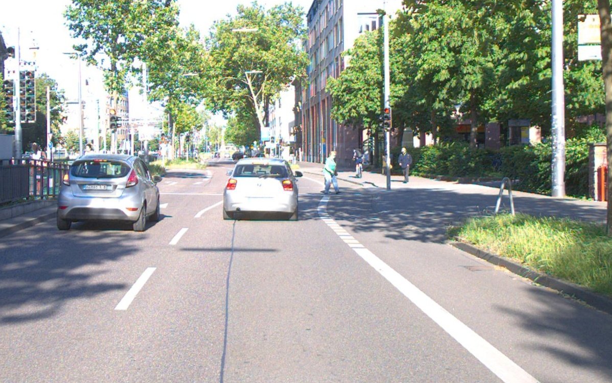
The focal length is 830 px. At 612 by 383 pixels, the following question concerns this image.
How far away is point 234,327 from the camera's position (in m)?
7.39

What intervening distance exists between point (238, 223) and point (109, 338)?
1154 centimetres

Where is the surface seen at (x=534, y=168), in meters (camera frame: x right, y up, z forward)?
(8.03, 0.78, 29.64)

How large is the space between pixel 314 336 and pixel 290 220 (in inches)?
489

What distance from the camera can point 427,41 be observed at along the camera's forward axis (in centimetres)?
4033

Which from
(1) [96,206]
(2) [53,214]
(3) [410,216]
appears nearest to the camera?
(1) [96,206]

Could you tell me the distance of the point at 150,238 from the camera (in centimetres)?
1497

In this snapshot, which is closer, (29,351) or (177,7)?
(29,351)

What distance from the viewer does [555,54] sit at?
26276 millimetres

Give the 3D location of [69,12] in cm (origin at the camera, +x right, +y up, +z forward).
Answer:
(-1051, 757, 3606)

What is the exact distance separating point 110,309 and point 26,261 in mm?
3831

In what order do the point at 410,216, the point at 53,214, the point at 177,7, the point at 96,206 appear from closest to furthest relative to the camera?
1. the point at 96,206
2. the point at 53,214
3. the point at 410,216
4. the point at 177,7

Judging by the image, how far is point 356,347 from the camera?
6693 mm

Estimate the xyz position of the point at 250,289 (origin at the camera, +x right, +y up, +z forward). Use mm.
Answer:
(-632, -1064, 9481)

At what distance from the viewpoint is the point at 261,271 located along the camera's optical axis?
36.1 ft

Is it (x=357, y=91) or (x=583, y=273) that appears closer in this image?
(x=583, y=273)

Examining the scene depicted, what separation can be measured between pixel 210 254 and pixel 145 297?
12.9 ft

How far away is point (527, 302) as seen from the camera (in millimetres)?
9018

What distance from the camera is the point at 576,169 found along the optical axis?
87.9 ft

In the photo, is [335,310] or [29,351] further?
[335,310]

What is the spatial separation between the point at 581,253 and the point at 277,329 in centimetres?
497

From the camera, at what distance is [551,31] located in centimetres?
2806

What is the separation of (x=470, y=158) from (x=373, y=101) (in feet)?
55.1
